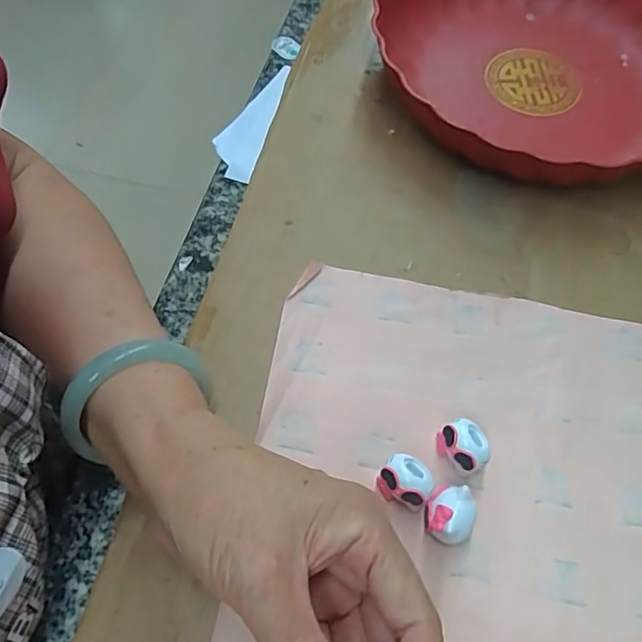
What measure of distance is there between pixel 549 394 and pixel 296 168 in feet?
0.704

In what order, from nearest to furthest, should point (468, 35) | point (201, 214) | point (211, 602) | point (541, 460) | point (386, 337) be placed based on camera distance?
point (211, 602)
point (541, 460)
point (386, 337)
point (201, 214)
point (468, 35)

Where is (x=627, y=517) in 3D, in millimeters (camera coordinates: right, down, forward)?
(150, 96, 276)

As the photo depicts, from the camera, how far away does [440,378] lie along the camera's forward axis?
12.07 inches

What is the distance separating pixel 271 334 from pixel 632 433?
0.199 meters

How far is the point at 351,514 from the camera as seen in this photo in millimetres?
198

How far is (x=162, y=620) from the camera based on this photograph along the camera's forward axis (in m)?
0.250

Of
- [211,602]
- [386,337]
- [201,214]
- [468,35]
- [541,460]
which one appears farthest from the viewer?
[468,35]

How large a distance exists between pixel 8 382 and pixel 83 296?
0.063m

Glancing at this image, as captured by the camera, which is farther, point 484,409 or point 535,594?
point 484,409

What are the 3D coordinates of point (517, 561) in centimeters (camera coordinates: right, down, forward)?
(9.3, 11.3, 26.5)

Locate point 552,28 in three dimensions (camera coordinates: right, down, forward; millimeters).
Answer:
(187, -236, 455)

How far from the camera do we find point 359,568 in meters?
0.196

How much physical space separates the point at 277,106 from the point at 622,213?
0.809 ft

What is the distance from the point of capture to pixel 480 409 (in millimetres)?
297

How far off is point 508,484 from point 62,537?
219mm

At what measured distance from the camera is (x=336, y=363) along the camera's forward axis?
309 millimetres

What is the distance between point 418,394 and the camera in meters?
0.303

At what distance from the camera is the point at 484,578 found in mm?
262

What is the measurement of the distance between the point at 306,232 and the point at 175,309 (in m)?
0.095

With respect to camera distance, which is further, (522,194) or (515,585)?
(522,194)

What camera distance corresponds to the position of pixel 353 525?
0.196 meters

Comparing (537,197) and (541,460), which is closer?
(541,460)
